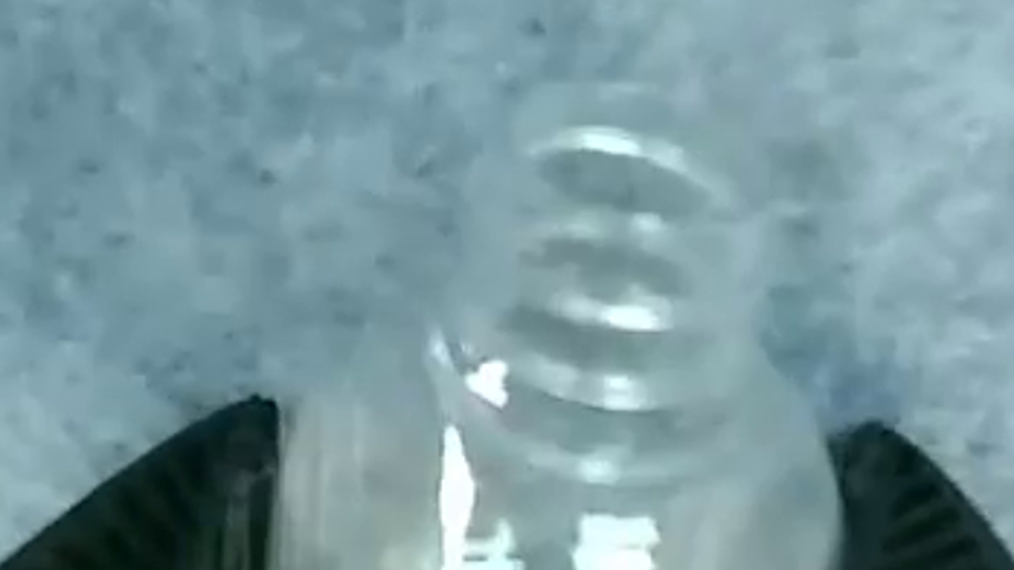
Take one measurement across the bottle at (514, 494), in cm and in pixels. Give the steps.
Physical size ≈ 4.7 cm
Opposite edges: (281, 487), (839, 506)
Apparent size = √((839 - 281)² + (506 - 487)²) = 558 px
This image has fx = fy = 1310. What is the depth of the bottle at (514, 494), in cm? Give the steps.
Depth = focal length · physical size / apparent size = 1310 · 4.7 / 558 = 11.0 cm
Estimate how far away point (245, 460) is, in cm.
11.0
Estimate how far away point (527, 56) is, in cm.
9.6
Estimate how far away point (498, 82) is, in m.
0.098
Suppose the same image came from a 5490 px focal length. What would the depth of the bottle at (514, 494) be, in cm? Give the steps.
Depth = focal length · physical size / apparent size = 5490 · 4.7 / 558 = 46.2 cm
